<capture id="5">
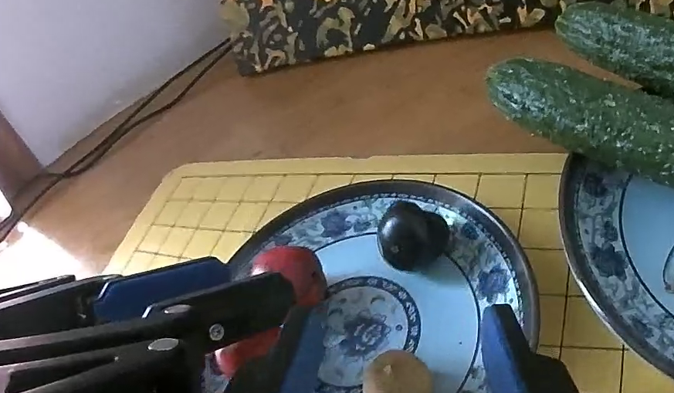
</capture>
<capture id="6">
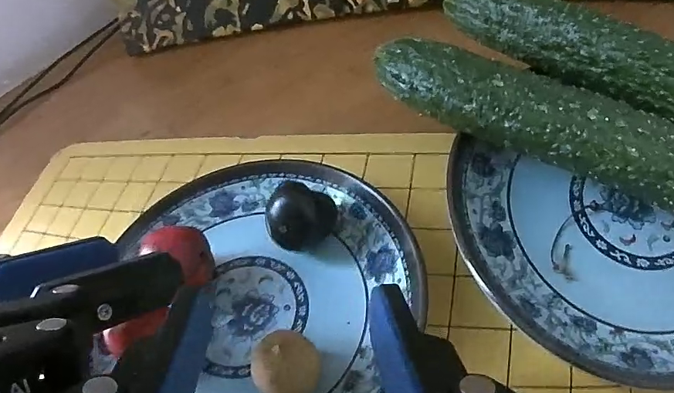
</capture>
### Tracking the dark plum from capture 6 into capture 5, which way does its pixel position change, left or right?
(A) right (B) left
(A)

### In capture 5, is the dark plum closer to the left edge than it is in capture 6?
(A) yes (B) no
(B)

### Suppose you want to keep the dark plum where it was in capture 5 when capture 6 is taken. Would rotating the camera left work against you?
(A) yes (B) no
(B)

